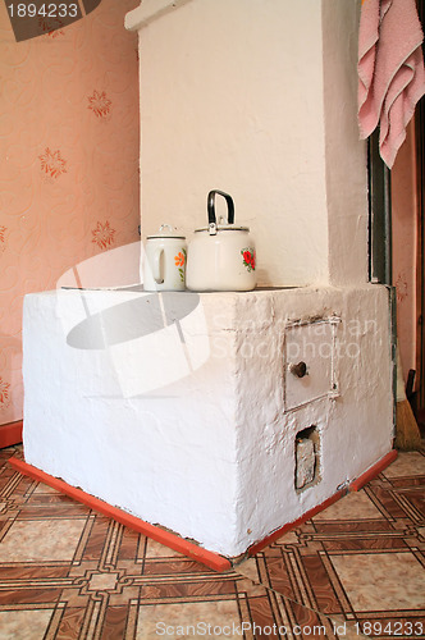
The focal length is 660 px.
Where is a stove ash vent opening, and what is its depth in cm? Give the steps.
Pixel: (307, 458)
Endpoints: (305, 489), (309, 426)
Apparent size = sqrt((309 - 305)**2 + (489 - 426)**2) = 63 px
Real size ~ 17.8 cm
Depth = focal length * real size / apparent size = 660 * 17.8 / 63 = 186.5 cm
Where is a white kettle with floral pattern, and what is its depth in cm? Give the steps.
Pixel: (220, 254)
Endpoints: (220, 289), (222, 191)
Apparent size = sqrt((222 - 220)**2 + (289 - 191)**2) = 98 px
Real size ~ 26.6 cm
Depth = focal length * real size / apparent size = 660 * 26.6 / 98 = 179.1 cm
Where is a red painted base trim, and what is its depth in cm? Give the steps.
Pixel: (127, 517)
Endpoints: (9, 461), (227, 568)
Apparent size = sqrt((227 - 9)**2 + (568 - 461)**2) = 243 px
Real size ~ 64.2 cm
Depth = focal length * real size / apparent size = 660 * 64.2 / 243 = 174.4 cm
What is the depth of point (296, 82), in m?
1.973
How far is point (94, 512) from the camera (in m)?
1.917
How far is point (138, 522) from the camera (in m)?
1.805
